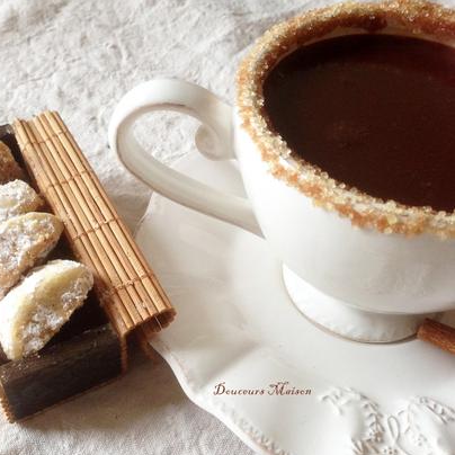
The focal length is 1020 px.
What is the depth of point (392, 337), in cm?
40.6
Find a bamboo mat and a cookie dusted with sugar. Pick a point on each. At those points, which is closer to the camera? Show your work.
Bamboo mat: at (94, 226), depth ≈ 41.6 cm
Cookie dusted with sugar: at (41, 306), depth ≈ 37.4 cm
Compare the depths: 37.4 < 41.6
Closer to the camera: cookie dusted with sugar
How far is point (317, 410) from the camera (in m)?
0.371
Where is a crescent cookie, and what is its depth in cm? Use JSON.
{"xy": [11, 255], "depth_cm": 39.1}
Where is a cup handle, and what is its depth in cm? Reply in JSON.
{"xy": [205, 144], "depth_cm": 40.1}
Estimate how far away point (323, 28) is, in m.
0.411
